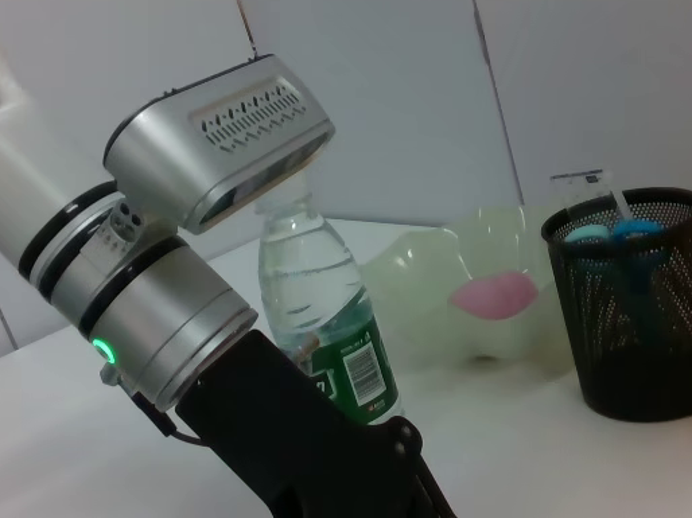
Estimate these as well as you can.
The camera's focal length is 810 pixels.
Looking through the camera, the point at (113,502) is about 53cm away.
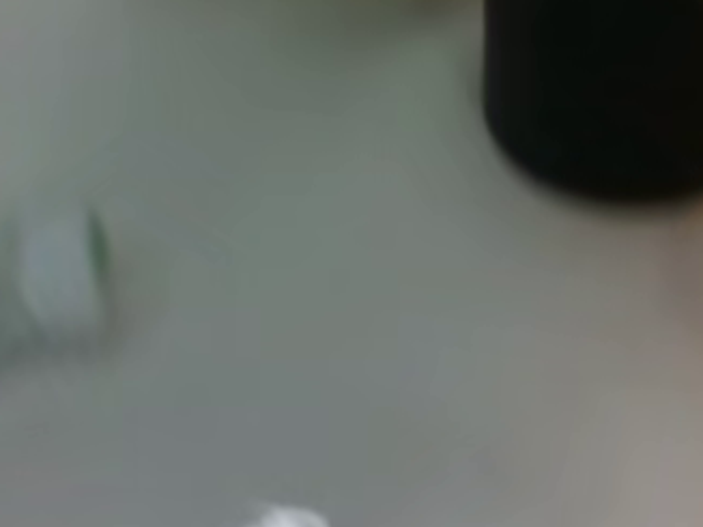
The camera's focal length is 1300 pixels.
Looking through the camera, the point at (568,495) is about 32cm away.
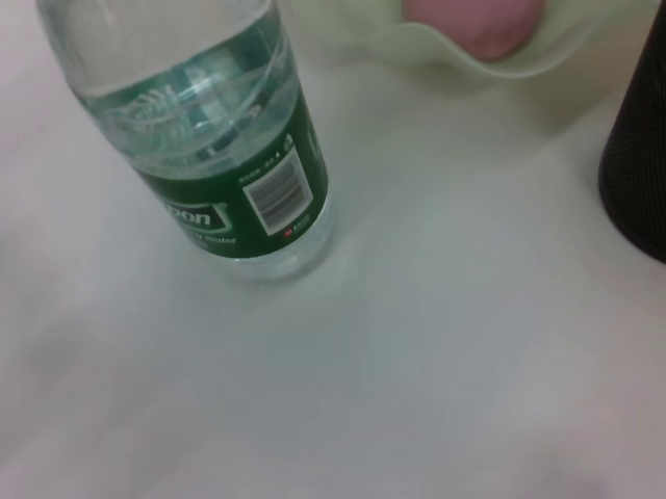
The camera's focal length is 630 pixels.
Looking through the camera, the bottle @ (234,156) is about 18cm away.
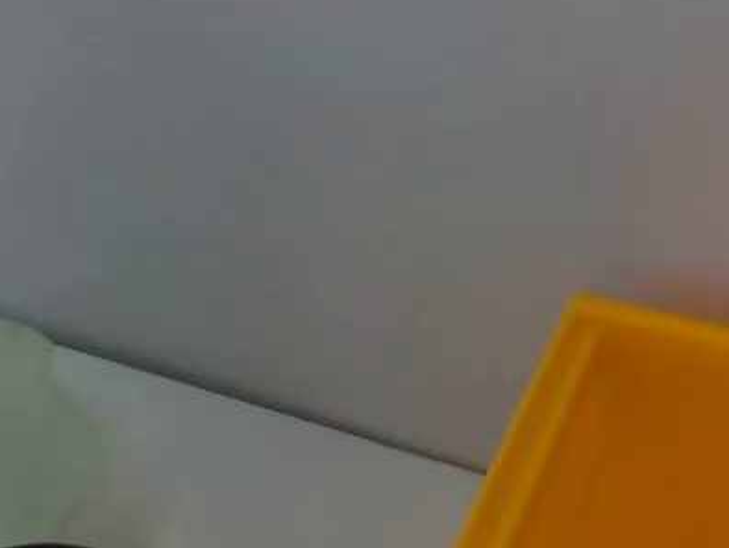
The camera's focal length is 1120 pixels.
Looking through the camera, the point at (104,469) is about 46cm away.
